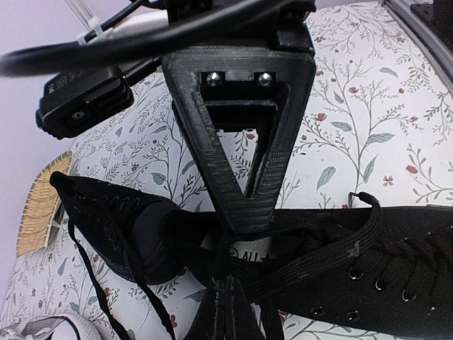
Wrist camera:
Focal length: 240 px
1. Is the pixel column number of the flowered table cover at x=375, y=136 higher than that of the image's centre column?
yes
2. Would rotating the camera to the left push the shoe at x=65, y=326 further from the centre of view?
no
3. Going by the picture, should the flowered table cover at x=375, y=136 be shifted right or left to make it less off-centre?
left
